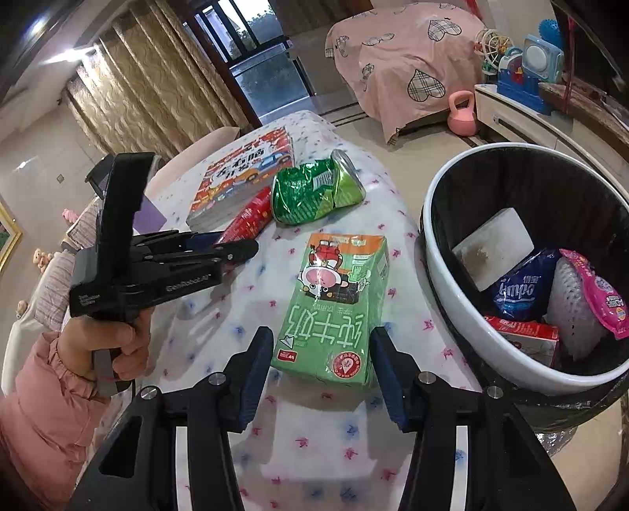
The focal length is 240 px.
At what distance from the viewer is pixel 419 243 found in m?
0.164

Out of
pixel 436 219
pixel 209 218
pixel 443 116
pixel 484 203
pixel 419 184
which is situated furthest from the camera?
pixel 443 116

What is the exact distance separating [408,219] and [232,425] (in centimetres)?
18.7

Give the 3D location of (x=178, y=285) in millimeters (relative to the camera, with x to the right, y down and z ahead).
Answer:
(-94, 11, 141)

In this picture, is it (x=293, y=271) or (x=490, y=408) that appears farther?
(x=293, y=271)

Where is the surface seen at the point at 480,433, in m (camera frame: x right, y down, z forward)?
(0.050, 0.051, 0.049)

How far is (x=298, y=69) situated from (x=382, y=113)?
255.9 centimetres

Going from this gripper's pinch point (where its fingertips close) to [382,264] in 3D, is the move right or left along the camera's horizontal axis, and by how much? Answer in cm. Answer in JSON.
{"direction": "right", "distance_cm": 3.6}

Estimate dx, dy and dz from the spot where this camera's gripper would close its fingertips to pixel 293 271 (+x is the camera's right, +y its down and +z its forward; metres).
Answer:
(-0.022, -0.035, 0.067)

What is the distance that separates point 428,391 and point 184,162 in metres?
1.805

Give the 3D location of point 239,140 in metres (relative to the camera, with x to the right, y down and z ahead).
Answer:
(-0.201, -0.324, 0.522)

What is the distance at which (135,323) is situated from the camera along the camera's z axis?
0.483 feet

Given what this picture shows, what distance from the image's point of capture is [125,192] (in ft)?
0.362

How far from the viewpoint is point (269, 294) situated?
7.55 inches

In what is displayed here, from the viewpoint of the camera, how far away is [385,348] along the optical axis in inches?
3.78

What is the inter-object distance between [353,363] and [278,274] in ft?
0.387

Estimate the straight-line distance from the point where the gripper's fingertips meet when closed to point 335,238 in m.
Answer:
0.059

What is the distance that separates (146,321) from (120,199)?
100 mm

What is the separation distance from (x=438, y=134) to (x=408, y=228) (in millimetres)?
1330

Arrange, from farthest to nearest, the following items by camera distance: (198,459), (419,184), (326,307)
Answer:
(419,184) → (326,307) → (198,459)

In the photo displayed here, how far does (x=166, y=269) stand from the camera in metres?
0.140

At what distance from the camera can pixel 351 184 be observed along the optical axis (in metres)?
0.194

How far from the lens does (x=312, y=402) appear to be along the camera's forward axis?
12.7cm

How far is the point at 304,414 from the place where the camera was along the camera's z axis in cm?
12.5

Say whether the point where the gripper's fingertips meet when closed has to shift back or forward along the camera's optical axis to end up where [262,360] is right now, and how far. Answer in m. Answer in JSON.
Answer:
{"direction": "back", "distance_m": 0.033}

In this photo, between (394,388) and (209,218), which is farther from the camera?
(209,218)

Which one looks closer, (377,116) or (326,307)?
(326,307)
